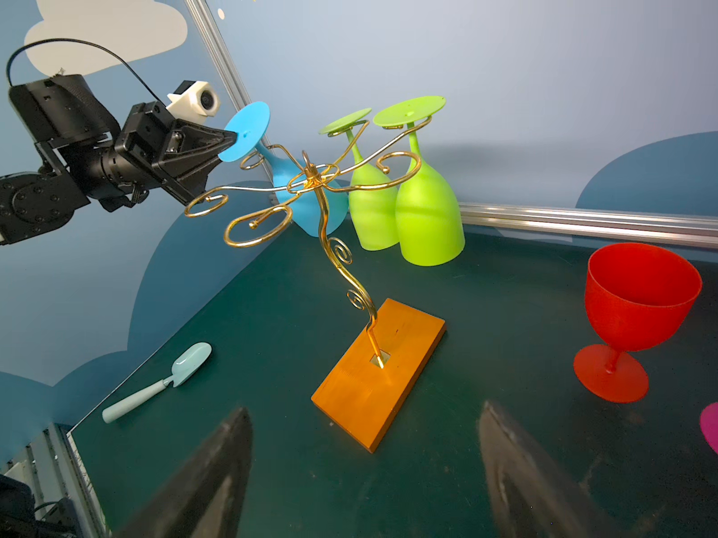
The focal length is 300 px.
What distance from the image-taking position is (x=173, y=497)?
6.4 centimetres

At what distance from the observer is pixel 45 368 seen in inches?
24.67

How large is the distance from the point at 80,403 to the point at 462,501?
2.614 ft

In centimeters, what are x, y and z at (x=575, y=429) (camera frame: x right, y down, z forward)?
(25.2, 17.4, 36.5)

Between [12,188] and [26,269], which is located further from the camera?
[26,269]

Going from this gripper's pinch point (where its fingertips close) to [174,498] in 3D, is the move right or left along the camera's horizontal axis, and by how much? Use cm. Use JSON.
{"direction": "left", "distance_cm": 3.6}

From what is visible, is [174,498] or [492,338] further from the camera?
[492,338]

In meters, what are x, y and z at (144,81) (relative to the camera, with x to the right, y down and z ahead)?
(-0.469, -0.383, 0.632)

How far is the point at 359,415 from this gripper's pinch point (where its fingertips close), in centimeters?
37.0

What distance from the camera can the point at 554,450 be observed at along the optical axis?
0.358 meters

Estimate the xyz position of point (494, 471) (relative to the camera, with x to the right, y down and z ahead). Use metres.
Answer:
(0.039, 0.054, 0.090)

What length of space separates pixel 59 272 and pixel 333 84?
664 mm

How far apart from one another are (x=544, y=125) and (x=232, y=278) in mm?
823

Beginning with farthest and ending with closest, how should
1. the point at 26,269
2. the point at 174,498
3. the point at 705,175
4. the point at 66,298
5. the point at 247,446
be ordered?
the point at 66,298 → the point at 26,269 → the point at 705,175 → the point at 247,446 → the point at 174,498

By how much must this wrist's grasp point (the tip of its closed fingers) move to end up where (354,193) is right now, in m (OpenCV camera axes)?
(-0.005, -0.144, 0.318)

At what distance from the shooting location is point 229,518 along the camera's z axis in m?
0.085

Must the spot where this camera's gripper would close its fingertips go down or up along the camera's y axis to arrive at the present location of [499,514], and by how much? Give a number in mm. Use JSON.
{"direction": "down", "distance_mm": 19}

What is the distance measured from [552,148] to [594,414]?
369 millimetres

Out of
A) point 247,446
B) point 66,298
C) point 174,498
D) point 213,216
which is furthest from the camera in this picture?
point 213,216

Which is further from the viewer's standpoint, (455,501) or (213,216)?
(213,216)

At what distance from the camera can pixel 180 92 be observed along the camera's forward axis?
366 millimetres

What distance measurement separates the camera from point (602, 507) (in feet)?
1.038

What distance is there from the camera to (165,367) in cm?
66.4

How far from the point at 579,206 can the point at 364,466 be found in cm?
52.4

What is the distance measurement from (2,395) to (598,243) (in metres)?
1.119

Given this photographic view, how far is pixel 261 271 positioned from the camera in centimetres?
81.7

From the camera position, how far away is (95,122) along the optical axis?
1.060 feet
